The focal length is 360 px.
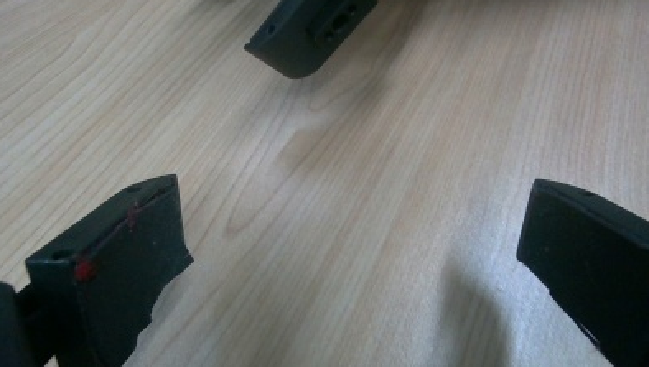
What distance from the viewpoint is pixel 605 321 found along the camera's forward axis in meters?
0.070

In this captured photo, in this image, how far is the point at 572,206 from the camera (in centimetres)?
7.5

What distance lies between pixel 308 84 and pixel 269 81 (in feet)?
0.057

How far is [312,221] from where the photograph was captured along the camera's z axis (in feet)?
0.390

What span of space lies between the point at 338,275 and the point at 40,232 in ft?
0.338

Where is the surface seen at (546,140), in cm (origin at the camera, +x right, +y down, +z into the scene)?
(8.2, -1.6, 13.3)

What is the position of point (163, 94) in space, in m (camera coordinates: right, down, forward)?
(-0.069, -0.038, 0.151)

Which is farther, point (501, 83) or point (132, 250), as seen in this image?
point (501, 83)

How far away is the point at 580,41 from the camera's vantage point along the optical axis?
160 mm

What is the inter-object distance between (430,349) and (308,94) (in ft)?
0.337

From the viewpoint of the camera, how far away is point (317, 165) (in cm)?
13.0

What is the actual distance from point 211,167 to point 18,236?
0.068 meters

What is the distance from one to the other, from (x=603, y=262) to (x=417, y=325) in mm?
49

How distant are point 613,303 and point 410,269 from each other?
0.165 ft

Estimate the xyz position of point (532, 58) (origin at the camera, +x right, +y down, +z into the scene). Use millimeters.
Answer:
(91, -55, 156)

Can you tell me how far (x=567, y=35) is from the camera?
0.163 meters

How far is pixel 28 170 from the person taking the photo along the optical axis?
133 mm

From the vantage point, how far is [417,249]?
0.113 metres

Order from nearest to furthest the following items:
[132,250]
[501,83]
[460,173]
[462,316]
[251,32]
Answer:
[132,250] < [462,316] < [460,173] < [501,83] < [251,32]

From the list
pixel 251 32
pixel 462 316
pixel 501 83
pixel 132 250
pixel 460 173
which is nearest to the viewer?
pixel 132 250

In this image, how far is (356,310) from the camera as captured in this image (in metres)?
0.104

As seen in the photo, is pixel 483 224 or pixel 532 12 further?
pixel 532 12

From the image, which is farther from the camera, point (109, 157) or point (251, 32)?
point (251, 32)
